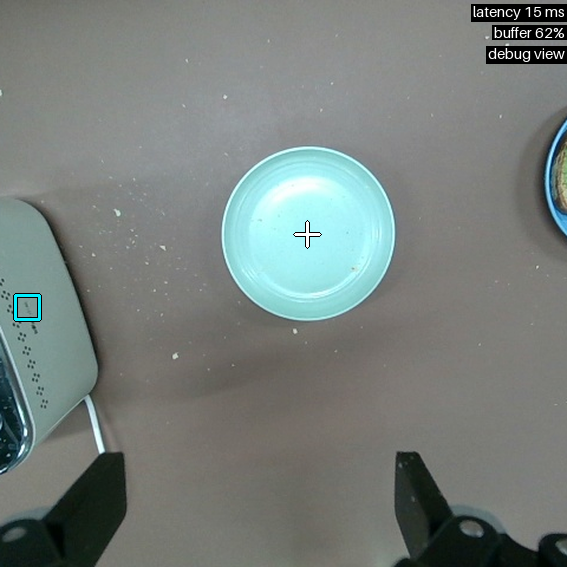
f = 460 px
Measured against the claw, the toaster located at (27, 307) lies left.
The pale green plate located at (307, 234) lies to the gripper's right.
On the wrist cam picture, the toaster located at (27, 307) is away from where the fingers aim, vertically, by 21 mm up.
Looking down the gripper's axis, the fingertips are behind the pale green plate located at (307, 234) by 386 mm.
